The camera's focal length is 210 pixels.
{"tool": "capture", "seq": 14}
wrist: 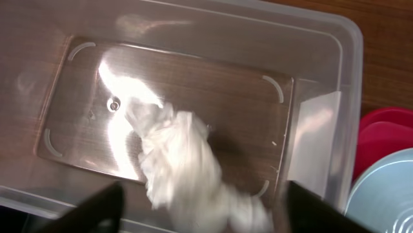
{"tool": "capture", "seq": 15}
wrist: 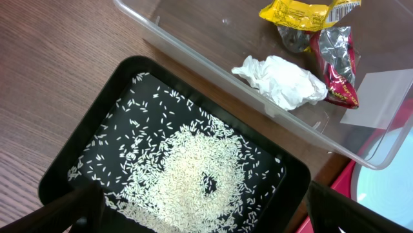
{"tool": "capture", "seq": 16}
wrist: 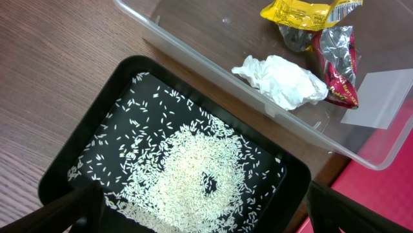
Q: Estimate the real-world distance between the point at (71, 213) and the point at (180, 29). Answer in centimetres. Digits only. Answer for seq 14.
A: 18.3
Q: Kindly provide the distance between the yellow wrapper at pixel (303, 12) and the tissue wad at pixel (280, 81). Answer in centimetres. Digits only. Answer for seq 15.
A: 8.6
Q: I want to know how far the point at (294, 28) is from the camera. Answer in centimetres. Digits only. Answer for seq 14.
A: 16.3
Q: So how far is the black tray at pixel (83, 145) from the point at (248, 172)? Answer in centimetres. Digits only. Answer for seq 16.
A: 21.2
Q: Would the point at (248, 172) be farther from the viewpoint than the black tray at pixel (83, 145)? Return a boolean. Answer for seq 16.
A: True
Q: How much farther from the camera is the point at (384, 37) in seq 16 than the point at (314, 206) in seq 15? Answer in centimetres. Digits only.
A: 24.3
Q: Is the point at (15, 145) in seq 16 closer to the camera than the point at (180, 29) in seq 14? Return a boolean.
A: False
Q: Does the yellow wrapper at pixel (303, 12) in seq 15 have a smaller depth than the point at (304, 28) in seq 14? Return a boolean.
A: False
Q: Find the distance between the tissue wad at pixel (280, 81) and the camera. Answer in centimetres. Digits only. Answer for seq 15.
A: 25.6
